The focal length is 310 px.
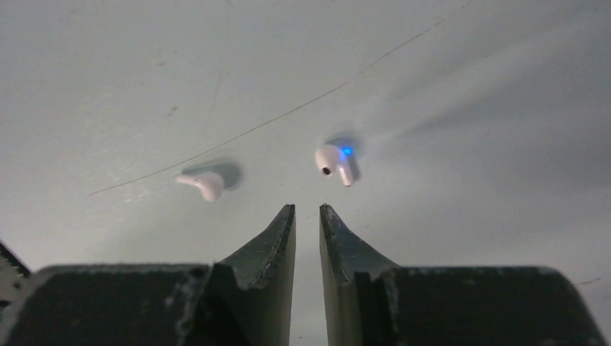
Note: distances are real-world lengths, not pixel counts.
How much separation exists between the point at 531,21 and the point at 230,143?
16.7 centimetres

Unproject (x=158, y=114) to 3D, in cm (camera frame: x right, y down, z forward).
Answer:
(-8.7, -3.5, 18.0)

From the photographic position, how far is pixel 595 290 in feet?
0.703

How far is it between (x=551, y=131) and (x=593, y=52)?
41 millimetres

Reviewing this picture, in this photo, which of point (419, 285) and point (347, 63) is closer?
point (419, 285)

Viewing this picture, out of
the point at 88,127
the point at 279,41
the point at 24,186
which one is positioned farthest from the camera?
the point at 24,186

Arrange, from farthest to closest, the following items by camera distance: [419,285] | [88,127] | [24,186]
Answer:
[24,186]
[88,127]
[419,285]

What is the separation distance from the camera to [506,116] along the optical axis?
167 millimetres

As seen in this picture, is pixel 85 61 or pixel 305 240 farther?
pixel 305 240

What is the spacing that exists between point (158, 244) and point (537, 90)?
25.5 centimetres

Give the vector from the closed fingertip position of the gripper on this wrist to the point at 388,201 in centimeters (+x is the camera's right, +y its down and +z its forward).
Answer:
(5.1, 0.0, 4.5)

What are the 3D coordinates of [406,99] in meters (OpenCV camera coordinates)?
(0.053, -0.040, 0.167)

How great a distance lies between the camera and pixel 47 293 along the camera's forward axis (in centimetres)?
3.3

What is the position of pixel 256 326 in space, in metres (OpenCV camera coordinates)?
(-0.009, 0.028, 0.056)

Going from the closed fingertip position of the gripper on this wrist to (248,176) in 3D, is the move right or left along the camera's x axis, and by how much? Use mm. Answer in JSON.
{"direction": "left", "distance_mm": 37}

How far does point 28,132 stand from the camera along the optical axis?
191 millimetres

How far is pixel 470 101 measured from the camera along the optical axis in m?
0.165

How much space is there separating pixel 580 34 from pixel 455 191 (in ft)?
0.318

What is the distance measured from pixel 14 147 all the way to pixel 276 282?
227 mm

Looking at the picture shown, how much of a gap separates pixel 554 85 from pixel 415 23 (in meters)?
0.080

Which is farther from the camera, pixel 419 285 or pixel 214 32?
pixel 214 32

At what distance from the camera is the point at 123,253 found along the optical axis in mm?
230

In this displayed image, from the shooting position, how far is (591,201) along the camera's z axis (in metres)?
0.185

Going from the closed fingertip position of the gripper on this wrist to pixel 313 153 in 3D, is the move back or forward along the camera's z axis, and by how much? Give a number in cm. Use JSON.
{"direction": "forward", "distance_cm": 3.5}

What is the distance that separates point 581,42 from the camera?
5.86 inches

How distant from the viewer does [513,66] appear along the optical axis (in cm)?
15.6

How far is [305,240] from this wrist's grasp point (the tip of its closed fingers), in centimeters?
7.2
